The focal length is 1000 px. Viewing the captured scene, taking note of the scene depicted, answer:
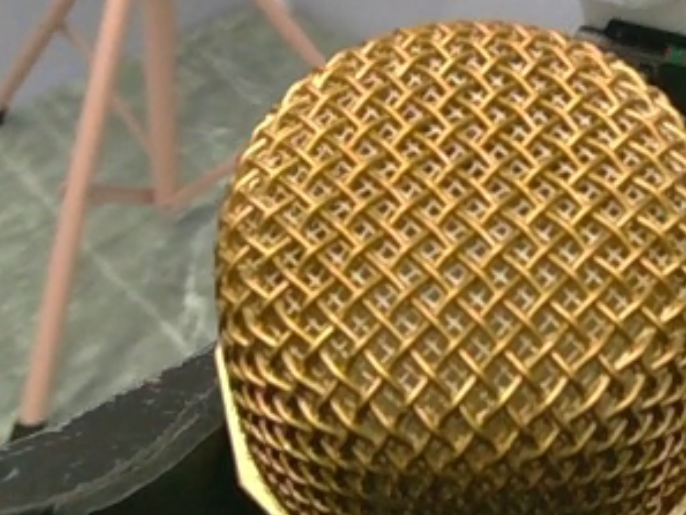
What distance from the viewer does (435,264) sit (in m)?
0.078

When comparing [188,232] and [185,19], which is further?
[185,19]

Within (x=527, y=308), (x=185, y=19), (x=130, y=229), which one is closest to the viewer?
(x=527, y=308)

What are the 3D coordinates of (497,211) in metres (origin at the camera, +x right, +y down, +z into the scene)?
(0.012, -0.004, 0.079)

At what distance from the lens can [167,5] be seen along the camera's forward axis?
64.0cm

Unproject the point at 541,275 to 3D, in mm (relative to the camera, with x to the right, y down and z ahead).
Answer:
(16, 1, 78)

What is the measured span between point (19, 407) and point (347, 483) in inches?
23.74

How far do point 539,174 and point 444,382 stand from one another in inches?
0.71

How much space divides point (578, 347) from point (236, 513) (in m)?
0.037

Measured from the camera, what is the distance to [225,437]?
3.74 inches

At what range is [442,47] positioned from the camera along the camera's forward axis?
0.273 feet

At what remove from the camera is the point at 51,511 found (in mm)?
70

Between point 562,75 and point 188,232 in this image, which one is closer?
point 562,75

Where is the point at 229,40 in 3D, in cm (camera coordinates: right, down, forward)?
(-10.5, -21.1, 99.1)

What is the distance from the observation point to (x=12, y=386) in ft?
2.172

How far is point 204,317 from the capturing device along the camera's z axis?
0.712 metres

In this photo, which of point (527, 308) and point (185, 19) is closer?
point (527, 308)

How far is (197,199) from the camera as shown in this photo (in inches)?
31.74

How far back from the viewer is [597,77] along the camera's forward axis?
0.082 metres

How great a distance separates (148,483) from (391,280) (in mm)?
23

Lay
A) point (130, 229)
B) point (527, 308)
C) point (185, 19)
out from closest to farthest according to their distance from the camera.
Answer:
point (527, 308) < point (130, 229) < point (185, 19)

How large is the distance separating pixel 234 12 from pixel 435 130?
0.989 meters
